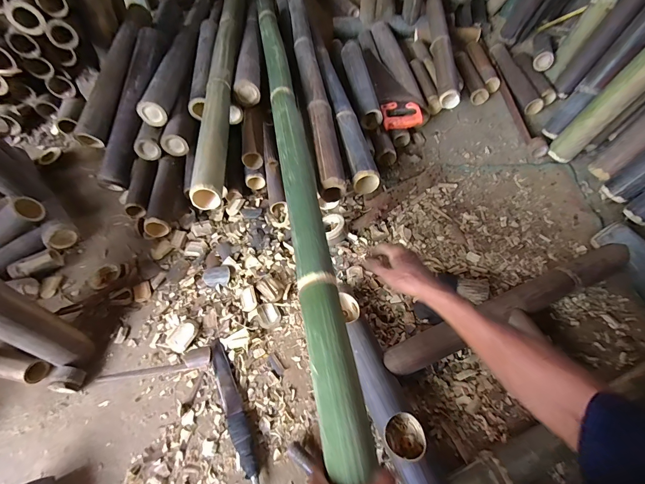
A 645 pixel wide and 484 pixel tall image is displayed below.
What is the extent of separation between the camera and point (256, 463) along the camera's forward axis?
1.845ft

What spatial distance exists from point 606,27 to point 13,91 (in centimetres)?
182.1

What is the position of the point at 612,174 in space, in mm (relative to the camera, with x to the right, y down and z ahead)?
(741, -172, 825)

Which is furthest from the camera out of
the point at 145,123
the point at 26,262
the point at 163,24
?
the point at 163,24

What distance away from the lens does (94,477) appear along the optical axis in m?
0.568

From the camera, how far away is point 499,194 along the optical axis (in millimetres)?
861

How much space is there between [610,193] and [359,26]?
1.051m

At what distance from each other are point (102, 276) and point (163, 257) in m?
0.143

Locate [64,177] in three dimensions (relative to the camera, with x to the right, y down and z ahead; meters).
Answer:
(-0.818, -0.204, 1.021)

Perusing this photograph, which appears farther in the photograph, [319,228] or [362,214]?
[362,214]

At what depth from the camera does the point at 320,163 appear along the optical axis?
28.35 inches

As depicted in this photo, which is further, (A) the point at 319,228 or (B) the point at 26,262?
(B) the point at 26,262

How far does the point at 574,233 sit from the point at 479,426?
0.526 metres

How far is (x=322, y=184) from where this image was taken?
0.687 meters

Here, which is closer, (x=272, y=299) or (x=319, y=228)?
(x=319, y=228)

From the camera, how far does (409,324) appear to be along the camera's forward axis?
2.239 ft

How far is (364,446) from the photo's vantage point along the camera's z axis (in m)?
0.381

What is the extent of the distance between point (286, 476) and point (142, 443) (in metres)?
0.272

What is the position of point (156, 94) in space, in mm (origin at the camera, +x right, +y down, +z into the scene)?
(-456, -405, 888)

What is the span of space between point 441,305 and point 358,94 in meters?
0.727

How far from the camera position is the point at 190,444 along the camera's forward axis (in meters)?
0.592

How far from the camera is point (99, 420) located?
0.621m

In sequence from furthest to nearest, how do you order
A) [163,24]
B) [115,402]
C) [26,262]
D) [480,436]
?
[163,24]
[26,262]
[115,402]
[480,436]
